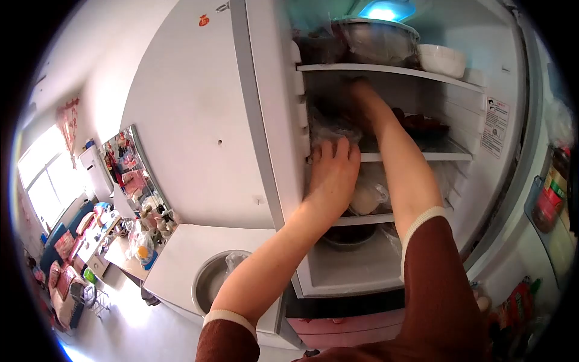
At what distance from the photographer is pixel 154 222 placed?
3.556ft

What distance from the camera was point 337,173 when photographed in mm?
281

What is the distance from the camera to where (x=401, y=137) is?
273 mm

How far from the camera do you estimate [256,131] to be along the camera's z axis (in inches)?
8.74

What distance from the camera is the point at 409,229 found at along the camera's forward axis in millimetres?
226

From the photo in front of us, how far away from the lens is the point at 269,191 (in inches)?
10.83

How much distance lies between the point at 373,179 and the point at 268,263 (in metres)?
0.284

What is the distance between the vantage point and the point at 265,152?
239 millimetres

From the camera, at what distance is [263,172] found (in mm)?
256

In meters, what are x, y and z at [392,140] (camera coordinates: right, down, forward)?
(0.159, -0.084, 0.285)

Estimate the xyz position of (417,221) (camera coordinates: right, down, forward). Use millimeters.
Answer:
(164, 45, 219)

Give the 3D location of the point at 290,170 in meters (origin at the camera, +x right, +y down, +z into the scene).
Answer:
(-0.013, -0.026, 0.252)

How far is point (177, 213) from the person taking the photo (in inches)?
40.75
